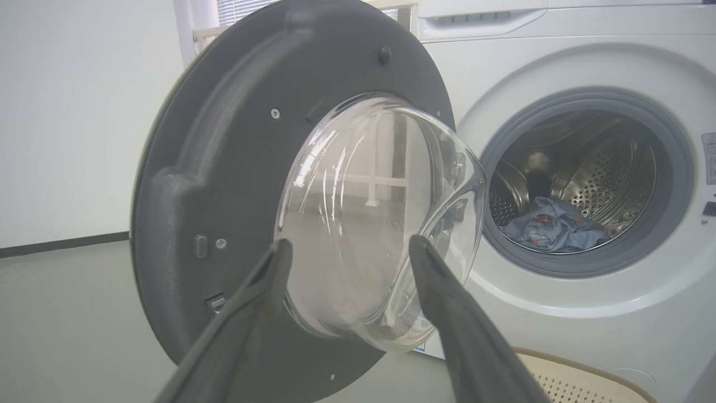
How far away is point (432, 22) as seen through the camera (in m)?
0.453

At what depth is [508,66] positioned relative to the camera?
1.412 feet

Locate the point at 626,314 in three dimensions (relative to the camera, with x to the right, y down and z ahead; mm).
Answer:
(491, 183, 474)

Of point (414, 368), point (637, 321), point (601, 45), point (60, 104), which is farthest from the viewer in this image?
point (60, 104)

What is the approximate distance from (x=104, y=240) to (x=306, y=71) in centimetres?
172.4

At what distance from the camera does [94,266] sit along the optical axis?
3.724 ft

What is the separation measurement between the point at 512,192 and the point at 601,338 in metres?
0.424

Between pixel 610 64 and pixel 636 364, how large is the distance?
55.1cm

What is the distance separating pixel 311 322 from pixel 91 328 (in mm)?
965

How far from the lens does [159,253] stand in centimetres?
16.8

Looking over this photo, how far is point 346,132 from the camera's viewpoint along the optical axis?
0.240m

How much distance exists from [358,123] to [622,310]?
0.599 meters

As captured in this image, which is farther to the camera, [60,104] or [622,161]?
[60,104]

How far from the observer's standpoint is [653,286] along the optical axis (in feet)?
1.501

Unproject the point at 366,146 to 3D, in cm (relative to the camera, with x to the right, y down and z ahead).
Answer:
(0.7, -6.2, 24.6)

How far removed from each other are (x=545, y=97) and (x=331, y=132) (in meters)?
0.406

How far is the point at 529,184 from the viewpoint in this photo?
2.597 ft

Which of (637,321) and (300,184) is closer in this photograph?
(300,184)

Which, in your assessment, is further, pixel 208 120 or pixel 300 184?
pixel 300 184

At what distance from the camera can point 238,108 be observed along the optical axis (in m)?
0.185

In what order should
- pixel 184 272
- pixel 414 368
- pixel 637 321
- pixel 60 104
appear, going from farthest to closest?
pixel 60 104 > pixel 414 368 > pixel 637 321 > pixel 184 272

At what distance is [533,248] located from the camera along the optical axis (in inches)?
23.09

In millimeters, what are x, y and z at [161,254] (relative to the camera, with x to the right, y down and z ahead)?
(-124, 25, 168)
